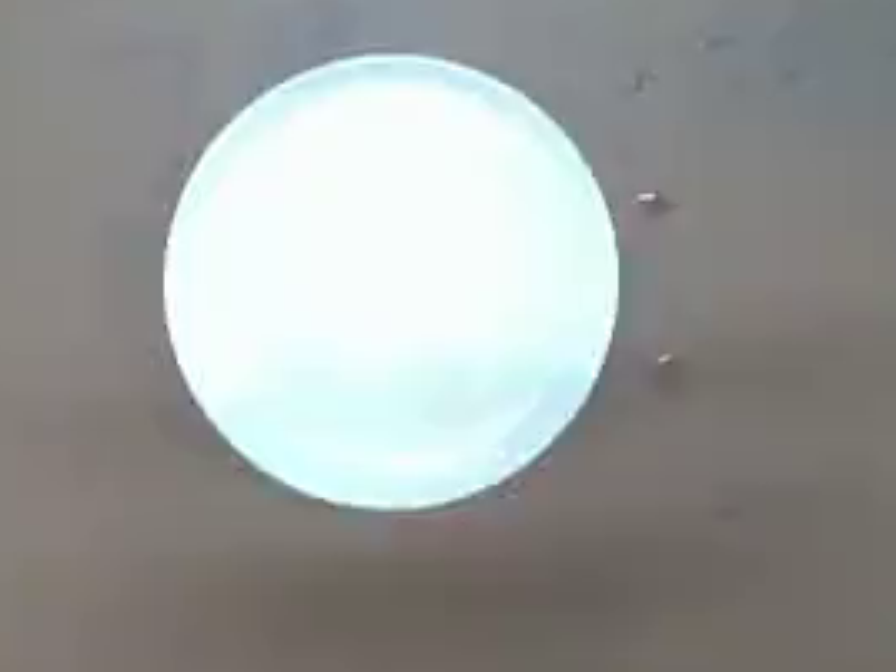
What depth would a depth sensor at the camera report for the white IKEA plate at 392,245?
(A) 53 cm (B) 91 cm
A
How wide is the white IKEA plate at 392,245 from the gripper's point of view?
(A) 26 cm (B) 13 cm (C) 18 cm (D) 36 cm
C
